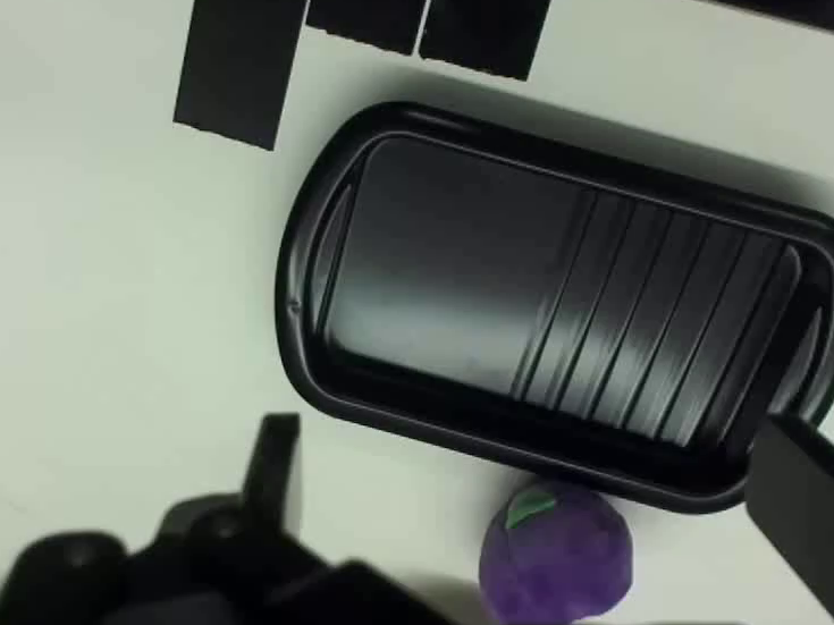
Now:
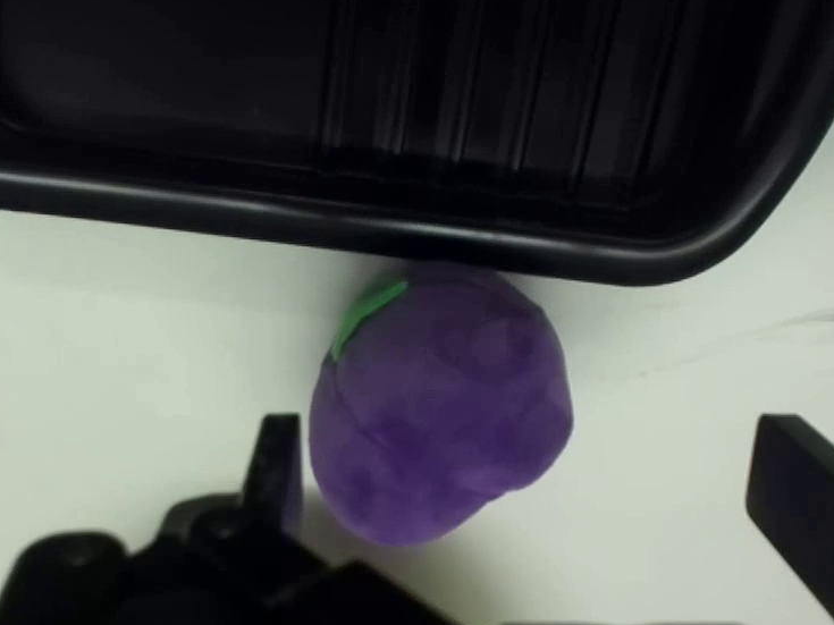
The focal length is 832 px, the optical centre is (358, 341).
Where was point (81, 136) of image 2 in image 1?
[378, 376]
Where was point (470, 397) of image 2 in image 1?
[582, 570]
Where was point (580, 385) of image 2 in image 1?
[638, 550]
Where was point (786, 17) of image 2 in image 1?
[784, 389]
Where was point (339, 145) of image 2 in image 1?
[522, 403]
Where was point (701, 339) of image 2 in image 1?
[715, 537]
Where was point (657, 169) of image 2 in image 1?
[702, 443]
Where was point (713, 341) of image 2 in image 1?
[722, 539]
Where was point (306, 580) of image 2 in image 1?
on the gripper
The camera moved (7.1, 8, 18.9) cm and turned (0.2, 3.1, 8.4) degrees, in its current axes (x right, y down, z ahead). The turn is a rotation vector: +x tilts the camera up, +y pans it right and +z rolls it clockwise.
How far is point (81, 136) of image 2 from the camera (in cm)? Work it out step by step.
In image 1: (378, 376)
Lens distortion: small
Without the rotation = (378, 376) rotated by (-0.2, -3.1, -8.4) degrees = (338, 379)
Shift in x = 338 - 81 = 257 px
Pixels from centre = 338 - 358 = -20 px
Depth = (focal length * move right - pixels from centre * move ahead) / shift = (832 * 7.1 - (-20) * 18.9) / 257 = (5907.2 - (-378)) / 257 = 6285.2 / 257 = 24.5 cm
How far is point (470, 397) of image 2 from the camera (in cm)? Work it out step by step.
In image 1: (582, 570)
Lens distortion: small
Without the rotation = (582, 570) rotated by (-0.2, -3.1, -8.4) degrees = (565, 538)
Shift in y = 538 - 397 = 141 px
Pixels from centre = 538 - 341 = 197 px
Depth = (focal length * move down - pixels from centre * move ahead) / shift = (832 * 8 - 197 * 18.9) / 141 = (6656 - 3723.3) / 141 = 2932.7 / 141 = 20.8 cm
